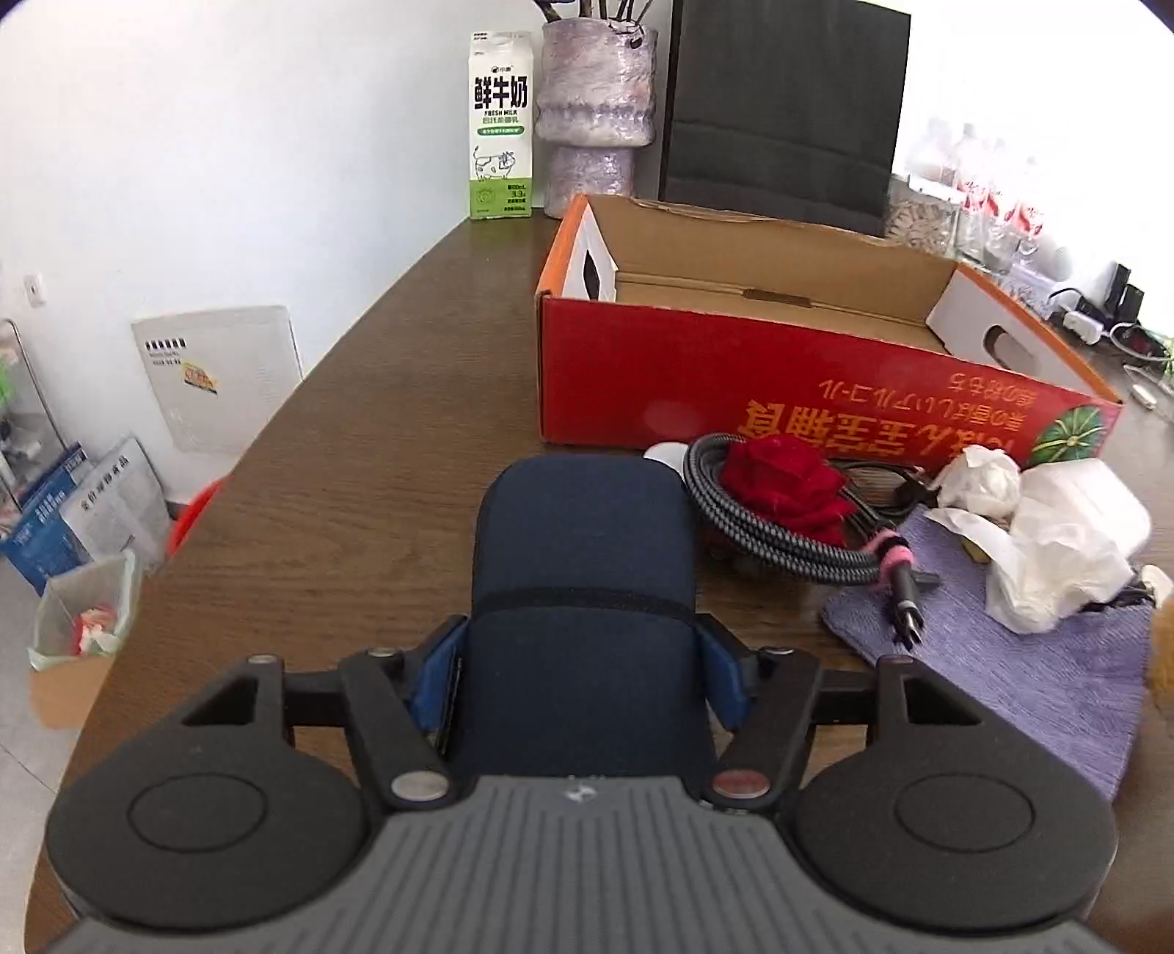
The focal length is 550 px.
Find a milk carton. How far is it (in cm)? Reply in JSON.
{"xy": [500, 125], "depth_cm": 51.1}
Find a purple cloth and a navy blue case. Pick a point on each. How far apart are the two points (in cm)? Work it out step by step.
Purple cloth: pixel (1028, 668), depth ≈ 15.5 cm
Navy blue case: pixel (584, 544), depth ≈ 15.3 cm
Offset in the image plane ≈ 18.5 cm
Depth offset = 15.5 - 15.3 = 0.2 cm
Straight-line distance = √(offset in the image plane² + depth offset²) = √(18.5² + 0.2²) = 18.5 cm
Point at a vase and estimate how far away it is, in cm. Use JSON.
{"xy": [595, 125], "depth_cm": 48.4}
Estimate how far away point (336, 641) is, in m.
0.169
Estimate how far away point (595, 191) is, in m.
0.548
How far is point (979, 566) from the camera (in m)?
0.196
